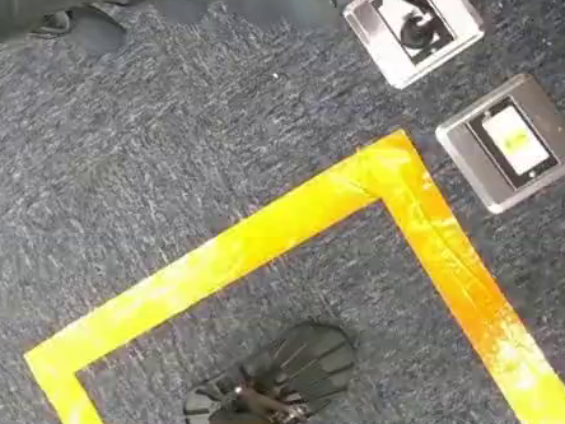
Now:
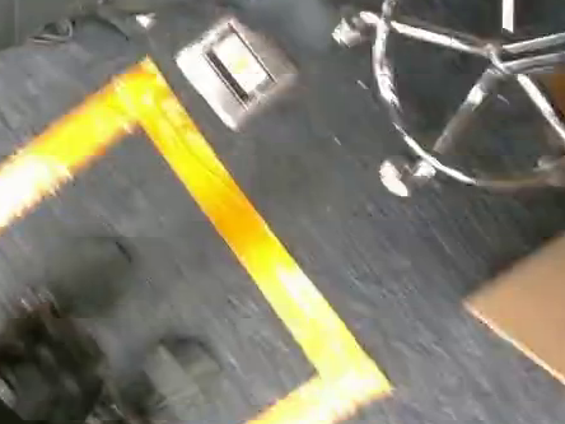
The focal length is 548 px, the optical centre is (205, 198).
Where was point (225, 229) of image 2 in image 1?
[475, 334]
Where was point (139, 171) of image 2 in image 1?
[376, 254]
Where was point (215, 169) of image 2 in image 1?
[469, 261]
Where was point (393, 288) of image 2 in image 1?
out of view
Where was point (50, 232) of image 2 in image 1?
[266, 309]
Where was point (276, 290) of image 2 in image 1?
[536, 417]
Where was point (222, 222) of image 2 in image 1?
[472, 324]
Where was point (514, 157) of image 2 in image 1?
out of view
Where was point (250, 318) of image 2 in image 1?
out of view
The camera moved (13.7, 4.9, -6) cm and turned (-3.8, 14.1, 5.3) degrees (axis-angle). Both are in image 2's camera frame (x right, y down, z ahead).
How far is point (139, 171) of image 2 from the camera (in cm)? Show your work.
Same point in image 1: (376, 254)
Lens distortion: small
Without the rotation = (376, 254) rotated by (3.8, -14.1, -5.3) degrees = (238, 206)
Disparity in x = 238 - 139 = 99 px
Pixels from centre = 238 - 205 = 33 px
Depth = (focal length * move right - pixels from centre * move ahead) / disparity = (548 * 13.7 - 33 * (-6)) / 99 = (7507.6 - (-198)) / 99 = 7705.6 / 99 = 77.8 cm
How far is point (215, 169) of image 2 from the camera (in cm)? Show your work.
Same point in image 1: (469, 261)
Lens distortion: small
Without the rotation = (469, 261) rotated by (3.8, -14.1, -5.3) degrees = (320, 204)
Disparity in x = 320 - 215 = 105 px
Pixels from centre = 320 - 205 = 115 px
Depth = (focal length * move right - pixels from centre * move ahead) / disparity = (548 * 13.7 - 115 * (-6)) / 105 = (7507.6 - (-690)) / 105 = 8197.6 / 105 = 78.1 cm
